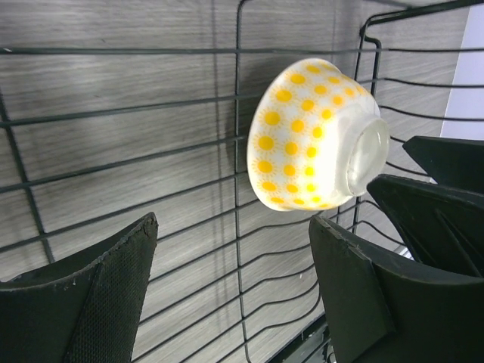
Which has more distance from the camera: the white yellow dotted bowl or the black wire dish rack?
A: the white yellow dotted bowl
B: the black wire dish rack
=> B: the black wire dish rack
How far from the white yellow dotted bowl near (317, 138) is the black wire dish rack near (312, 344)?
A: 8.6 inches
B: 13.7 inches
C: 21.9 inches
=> B: 13.7 inches
